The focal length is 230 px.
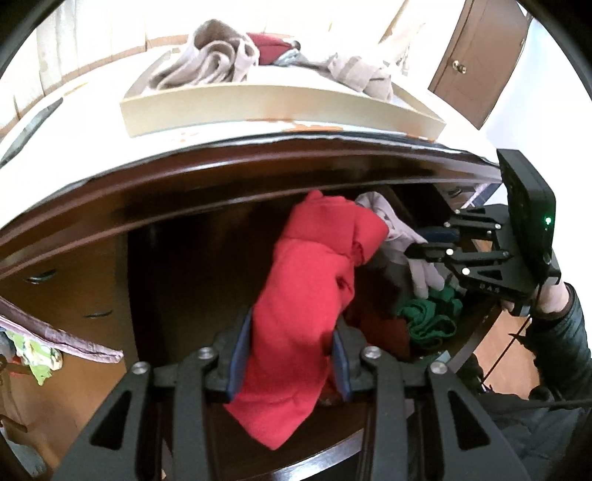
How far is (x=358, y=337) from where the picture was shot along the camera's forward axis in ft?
0.299

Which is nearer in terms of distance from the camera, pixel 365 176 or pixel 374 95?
pixel 365 176

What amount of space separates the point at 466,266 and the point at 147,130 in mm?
278

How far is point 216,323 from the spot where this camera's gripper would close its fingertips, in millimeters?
117

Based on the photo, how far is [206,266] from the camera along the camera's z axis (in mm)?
242

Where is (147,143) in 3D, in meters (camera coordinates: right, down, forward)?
(-0.085, -0.066, 0.105)

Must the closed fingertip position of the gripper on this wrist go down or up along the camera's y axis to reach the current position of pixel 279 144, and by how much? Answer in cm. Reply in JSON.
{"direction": "up", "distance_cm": 10.1}

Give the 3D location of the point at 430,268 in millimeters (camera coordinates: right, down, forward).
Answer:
(164, 17, 227)

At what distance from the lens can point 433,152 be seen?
7.37 inches

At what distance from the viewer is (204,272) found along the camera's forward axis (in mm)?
238

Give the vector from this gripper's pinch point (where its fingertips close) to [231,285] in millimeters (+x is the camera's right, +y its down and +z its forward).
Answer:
(-63, 0, 107)

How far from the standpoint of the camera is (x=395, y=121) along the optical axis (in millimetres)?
160

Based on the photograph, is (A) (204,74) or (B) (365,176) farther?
(B) (365,176)

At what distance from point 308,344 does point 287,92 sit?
0.492 feet

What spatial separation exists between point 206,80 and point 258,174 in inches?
3.71

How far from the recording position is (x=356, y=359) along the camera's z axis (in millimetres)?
76

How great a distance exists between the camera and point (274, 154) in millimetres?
129

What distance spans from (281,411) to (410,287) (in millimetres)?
255

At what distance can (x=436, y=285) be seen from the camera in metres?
0.232

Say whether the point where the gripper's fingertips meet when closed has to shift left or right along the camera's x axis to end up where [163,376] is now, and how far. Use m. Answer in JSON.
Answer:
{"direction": "left", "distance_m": 0.047}

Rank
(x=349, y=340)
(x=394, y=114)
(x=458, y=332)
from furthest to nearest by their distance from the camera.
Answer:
(x=458, y=332)
(x=394, y=114)
(x=349, y=340)

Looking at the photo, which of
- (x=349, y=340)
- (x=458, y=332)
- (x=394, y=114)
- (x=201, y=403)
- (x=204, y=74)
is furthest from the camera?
(x=458, y=332)

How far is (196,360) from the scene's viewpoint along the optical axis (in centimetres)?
7.2

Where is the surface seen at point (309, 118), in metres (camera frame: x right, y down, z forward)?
(0.014, -0.098, 0.144)

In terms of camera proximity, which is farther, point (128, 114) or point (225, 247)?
point (225, 247)

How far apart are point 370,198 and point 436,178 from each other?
0.108 m

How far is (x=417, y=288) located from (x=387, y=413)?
0.747ft
